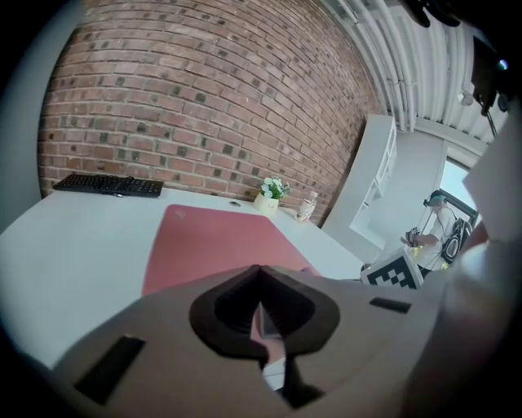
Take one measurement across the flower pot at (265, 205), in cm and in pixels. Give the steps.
True size ≈ 12.2 cm
Edges: (255, 201), (277, 209)
Apparent size = √((277 - 255)² + (209 - 201)²) = 23 px
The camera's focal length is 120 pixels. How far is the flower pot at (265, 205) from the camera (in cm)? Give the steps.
Distance = focal length · true size / apparent size = 120 · 12.2 / 23 = 63.7 cm
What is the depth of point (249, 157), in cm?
60.4
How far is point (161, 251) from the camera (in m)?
0.203
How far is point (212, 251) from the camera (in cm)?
26.2
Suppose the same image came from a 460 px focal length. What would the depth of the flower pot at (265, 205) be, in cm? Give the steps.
Distance = focal length · true size / apparent size = 460 · 12.2 / 23 = 244.0 cm
